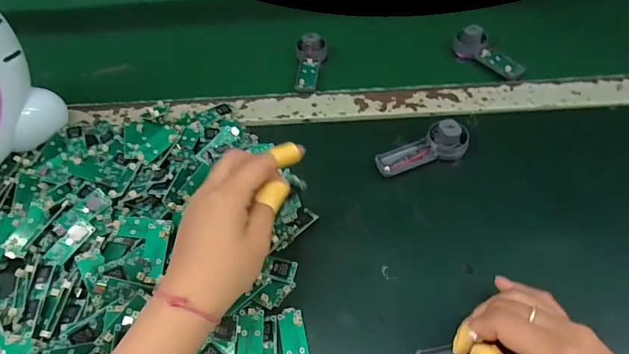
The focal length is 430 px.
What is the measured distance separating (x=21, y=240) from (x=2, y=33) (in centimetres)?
18.9

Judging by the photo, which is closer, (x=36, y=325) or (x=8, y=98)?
(x=36, y=325)

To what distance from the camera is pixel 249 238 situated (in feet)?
0.905

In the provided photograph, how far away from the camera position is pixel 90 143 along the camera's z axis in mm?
455

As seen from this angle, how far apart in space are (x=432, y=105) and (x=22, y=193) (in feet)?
1.391

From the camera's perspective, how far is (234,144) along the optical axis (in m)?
0.439

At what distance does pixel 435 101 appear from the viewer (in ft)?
1.519

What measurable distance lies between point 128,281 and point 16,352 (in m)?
0.088

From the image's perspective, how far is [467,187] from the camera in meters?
0.405

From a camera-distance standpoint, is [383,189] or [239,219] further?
[383,189]

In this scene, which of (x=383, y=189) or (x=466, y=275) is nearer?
(x=466, y=275)

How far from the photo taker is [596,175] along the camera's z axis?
0.399 metres

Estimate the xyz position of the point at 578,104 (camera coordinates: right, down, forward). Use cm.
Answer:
(27.8, -7.7, 44.8)

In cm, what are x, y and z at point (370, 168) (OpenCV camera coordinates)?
(5.6, -0.8, 41.9)

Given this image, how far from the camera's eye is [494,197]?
0.398m

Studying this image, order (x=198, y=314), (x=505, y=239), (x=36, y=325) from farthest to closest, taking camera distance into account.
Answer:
(x=505, y=239) → (x=36, y=325) → (x=198, y=314)

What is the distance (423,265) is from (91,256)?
27.0 cm

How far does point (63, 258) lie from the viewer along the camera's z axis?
0.365 metres

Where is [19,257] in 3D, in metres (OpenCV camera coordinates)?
(-0.256, 0.069, 0.368)

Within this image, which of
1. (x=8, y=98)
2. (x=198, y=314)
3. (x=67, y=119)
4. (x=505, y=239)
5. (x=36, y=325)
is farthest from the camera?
(x=67, y=119)

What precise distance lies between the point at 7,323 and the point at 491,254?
398 mm

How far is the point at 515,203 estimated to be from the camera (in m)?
0.393

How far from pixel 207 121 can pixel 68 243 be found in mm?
175
